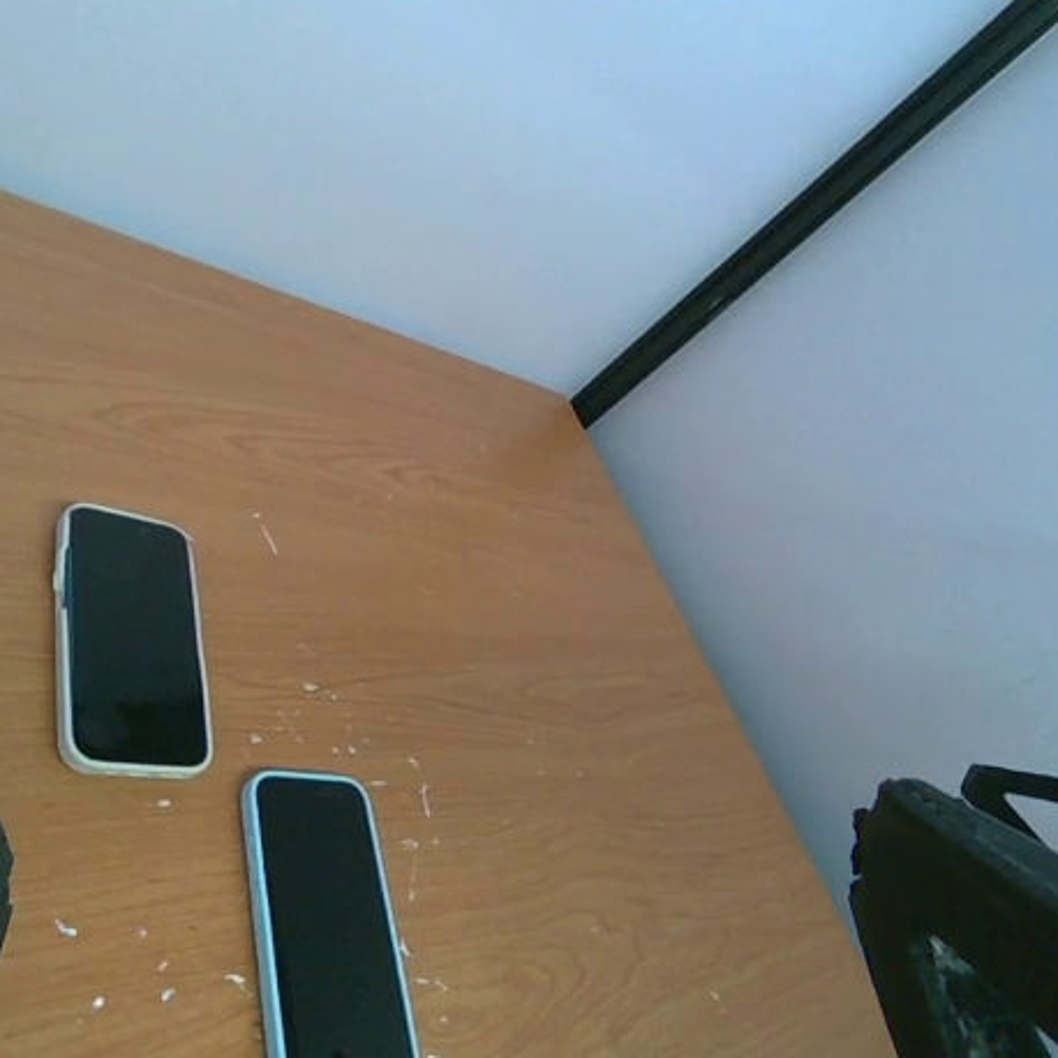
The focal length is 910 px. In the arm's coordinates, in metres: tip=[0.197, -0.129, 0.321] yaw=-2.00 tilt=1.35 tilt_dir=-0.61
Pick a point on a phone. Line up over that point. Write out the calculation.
Phone: pixel (336, 994)
Where the gripper would land: below the image
Offset right in the image: about 0.186 m
Offset up in the image: about 0.116 m
Image right, in the arm's axes = (cos(yaw), sin(yaw)) = (cos(-2.00), sin(-2.00)) = (-0.416, -0.909)
Image up, in the arm's axes = (-sin(yaw), cos(yaw)) = (0.909, -0.416)
Move = offset right * image right + offset up * image up = 0.186 * (-0.416, -0.909) + 0.116 * (0.909, -0.416) = (0.028, -0.217) m
Target = tip + move = (0.197, -0.129) + (0.028, -0.217) = (0.225, -0.346) m
Length of the move = sqrt(0.028^2 + (-0.217)^2) = 0.219 m
Lined up to begin with (within 0.02 m)? 0.219 >= 0.02, so no
